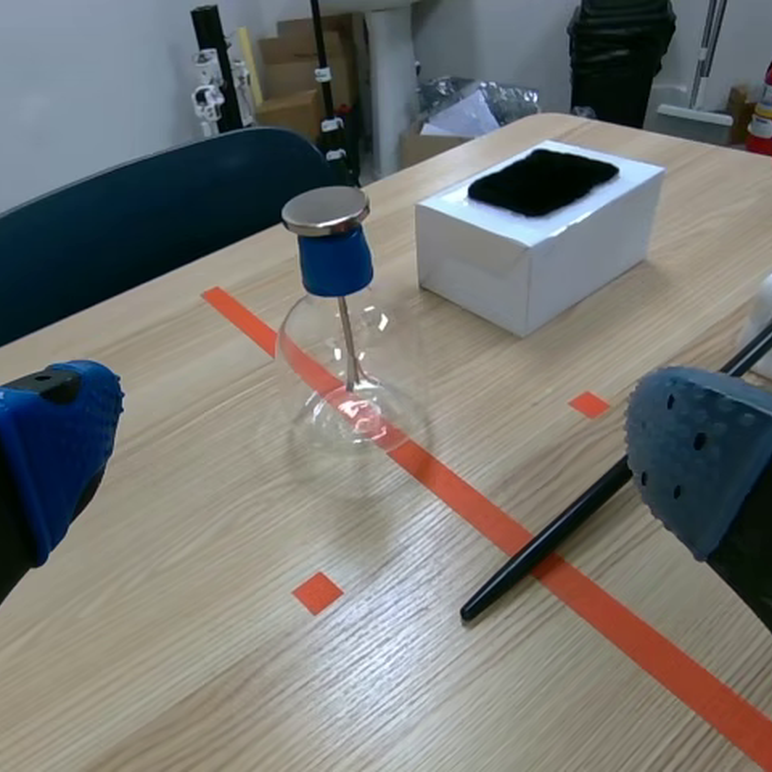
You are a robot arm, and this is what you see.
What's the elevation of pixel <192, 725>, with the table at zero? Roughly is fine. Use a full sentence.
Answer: Measured up from the table, pixel <192, 725> is at 0 inches.
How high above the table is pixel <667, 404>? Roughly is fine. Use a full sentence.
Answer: Pixel <667, 404> is 9 inches above the table.
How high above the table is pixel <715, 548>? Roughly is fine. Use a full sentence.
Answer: Measured up from the table, pixel <715, 548> is at 8 inches.
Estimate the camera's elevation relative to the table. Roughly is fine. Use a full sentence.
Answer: The lens's height over the table is 12 inches.
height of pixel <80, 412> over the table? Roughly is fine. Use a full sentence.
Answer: Measured up from the table, pixel <80, 412> is at 9 inches.
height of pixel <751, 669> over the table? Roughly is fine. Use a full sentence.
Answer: Measured up from the table, pixel <751, 669> is at 0 inches.
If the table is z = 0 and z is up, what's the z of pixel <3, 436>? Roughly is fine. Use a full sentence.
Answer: Relative to the table, the height of pixel <3, 436> is 9 inches.
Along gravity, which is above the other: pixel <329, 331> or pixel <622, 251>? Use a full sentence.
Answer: Of pixel <329, 331> and pixel <622, 251>, pixel <329, 331> is higher.
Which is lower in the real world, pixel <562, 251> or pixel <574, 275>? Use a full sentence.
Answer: Of pixel <562, 251> and pixel <574, 275>, pixel <574, 275> is lower.
